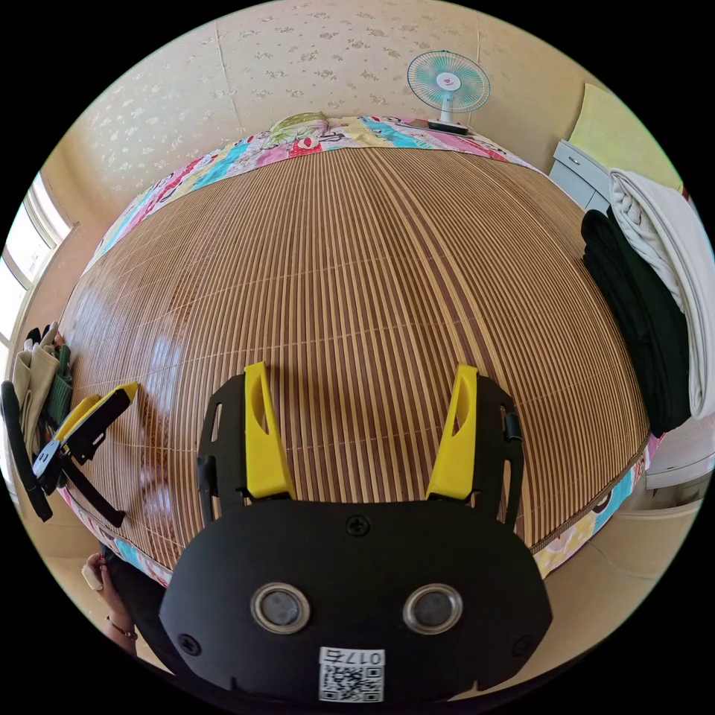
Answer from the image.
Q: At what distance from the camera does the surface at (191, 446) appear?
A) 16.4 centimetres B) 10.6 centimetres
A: A)
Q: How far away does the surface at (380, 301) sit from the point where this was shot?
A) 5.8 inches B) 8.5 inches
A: B)
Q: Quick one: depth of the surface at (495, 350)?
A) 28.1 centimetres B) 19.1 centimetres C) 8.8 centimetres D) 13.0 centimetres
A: B)
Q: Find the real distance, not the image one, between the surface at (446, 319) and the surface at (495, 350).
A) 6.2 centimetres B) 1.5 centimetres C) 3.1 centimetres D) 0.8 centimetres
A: A)
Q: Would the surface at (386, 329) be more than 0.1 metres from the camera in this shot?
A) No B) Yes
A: B)
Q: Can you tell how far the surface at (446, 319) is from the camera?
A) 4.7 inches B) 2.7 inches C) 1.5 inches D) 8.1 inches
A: D)
